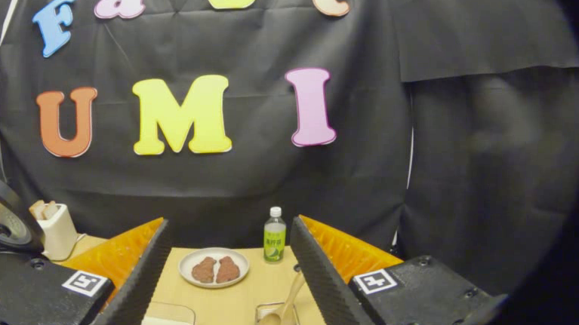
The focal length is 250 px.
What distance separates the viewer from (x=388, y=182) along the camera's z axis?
0.98 m

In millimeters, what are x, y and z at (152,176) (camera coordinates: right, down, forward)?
(-481, 69, 764)

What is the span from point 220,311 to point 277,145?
2.061 ft

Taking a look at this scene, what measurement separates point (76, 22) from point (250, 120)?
891 mm

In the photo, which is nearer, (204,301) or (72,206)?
(204,301)

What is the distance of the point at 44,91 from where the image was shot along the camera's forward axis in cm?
55.2

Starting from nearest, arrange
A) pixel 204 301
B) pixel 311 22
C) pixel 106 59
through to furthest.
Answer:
pixel 204 301
pixel 106 59
pixel 311 22

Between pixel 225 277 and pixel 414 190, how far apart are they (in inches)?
32.53

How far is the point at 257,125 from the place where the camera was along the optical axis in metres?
0.83

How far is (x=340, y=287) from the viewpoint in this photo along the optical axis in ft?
0.27

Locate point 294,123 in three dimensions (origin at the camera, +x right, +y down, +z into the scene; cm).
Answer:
(1.8, -15.7, 85.8)

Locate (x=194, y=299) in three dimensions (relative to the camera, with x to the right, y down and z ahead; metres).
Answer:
(-0.203, 0.408, 0.490)

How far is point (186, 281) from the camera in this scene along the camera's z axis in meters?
0.56

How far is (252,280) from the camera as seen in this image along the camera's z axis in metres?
0.60

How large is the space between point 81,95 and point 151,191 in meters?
0.51

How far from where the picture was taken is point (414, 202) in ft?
3.14

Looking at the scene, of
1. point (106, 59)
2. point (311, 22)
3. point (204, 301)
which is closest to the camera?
point (204, 301)

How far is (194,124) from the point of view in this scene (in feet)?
2.57

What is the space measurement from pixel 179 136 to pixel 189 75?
25.5cm

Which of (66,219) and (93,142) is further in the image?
(93,142)

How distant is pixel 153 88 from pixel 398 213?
1.19 meters

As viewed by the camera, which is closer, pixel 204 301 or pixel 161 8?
pixel 204 301

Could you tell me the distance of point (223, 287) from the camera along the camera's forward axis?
55.7cm
